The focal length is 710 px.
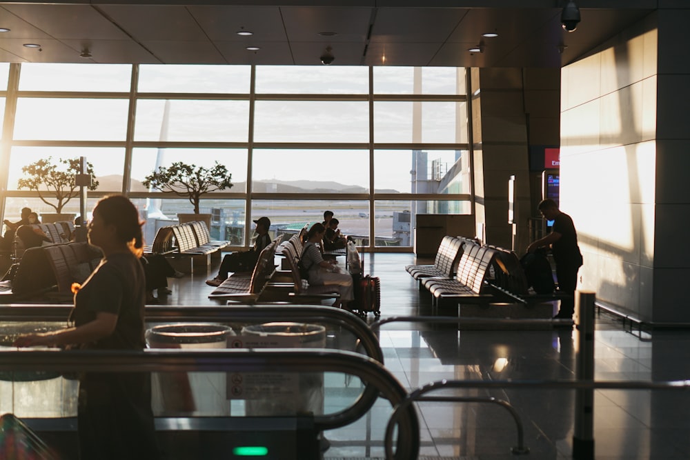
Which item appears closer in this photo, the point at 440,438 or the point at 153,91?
the point at 440,438

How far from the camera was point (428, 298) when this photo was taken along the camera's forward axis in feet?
35.0

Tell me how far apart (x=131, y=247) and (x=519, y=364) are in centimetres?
438

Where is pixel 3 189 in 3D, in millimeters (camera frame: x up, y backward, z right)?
(1131, -19781, -9498)

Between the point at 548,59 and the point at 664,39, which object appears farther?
the point at 548,59

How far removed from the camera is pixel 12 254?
14.1m

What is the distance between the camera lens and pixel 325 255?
13.5 m

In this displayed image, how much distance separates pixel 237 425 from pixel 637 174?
6.44m

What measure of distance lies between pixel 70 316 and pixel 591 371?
2.73 meters

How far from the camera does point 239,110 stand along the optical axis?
66.1 ft

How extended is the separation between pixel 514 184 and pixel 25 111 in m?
14.2

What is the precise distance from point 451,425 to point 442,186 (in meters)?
16.0

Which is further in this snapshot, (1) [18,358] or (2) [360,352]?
(2) [360,352]

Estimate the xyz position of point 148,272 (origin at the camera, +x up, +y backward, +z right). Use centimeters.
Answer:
(-61, -1032, -286)

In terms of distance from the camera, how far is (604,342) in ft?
25.2

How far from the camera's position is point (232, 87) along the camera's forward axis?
20203 millimetres

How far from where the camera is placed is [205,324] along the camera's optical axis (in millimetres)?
4574

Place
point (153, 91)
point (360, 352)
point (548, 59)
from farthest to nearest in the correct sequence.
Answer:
point (153, 91)
point (548, 59)
point (360, 352)

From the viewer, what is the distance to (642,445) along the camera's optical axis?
4258 millimetres

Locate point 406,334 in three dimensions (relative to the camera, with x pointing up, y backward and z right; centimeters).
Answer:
(-115, -789, 68)

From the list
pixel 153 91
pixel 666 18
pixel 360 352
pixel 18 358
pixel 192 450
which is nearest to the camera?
pixel 18 358

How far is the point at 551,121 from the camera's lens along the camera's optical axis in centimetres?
1967

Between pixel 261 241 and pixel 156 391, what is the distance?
6.73m
